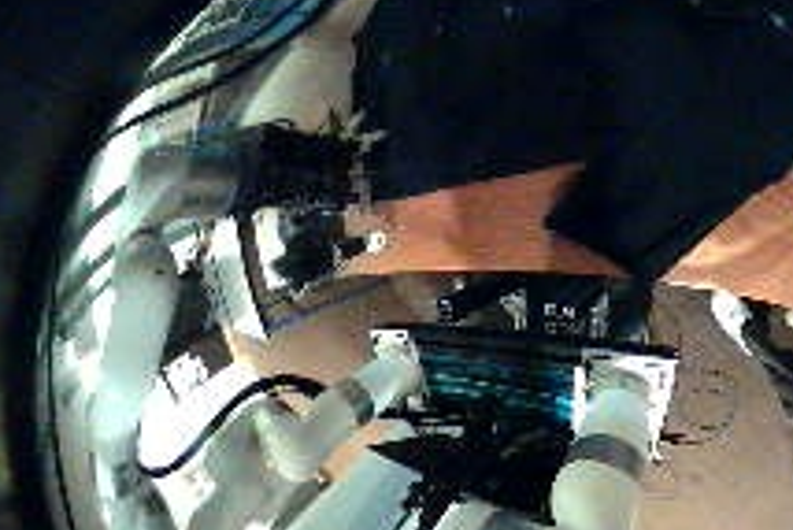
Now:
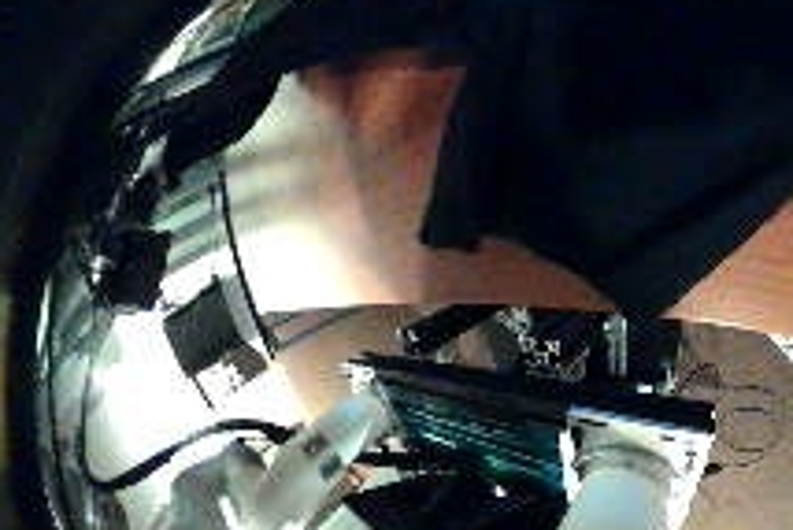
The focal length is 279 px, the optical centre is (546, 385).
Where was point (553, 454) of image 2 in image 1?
[564, 387]
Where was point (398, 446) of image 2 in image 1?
[416, 405]
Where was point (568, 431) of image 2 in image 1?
[582, 364]
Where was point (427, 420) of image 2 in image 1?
[452, 372]
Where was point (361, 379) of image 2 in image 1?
[392, 342]
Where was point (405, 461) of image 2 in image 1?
[422, 416]
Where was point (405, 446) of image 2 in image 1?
[423, 404]
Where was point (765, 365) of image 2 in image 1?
[720, 352]
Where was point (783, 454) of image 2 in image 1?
[738, 431]
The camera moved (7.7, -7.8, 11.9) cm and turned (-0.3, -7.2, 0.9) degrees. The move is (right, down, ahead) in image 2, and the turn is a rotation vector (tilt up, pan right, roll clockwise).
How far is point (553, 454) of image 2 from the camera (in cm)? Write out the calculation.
Same point in image 1: (564, 387)
Lens distortion: small
Corrected for the turn = (564, 387) rotated by (0.3, 7.2, -0.9) degrees = (600, 385)
Shift in y = 385 − 454 = -69 px
Pixels from centre = 385 − 385 = 0 px
Depth = (focal length × move down − pixels from centre × move ahead) ÷ shift = (279 × (-7.8) − 0 × 11.9) ÷ (-69) = (-2176.2 − 0) ÷ (-69) = -2176.2 ÷ (-69) = 31.5 cm
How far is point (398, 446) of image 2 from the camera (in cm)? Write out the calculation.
Same point in image 1: (416, 405)
Lens distortion: too large to triangulate
Depth ≈ 51.5 cm
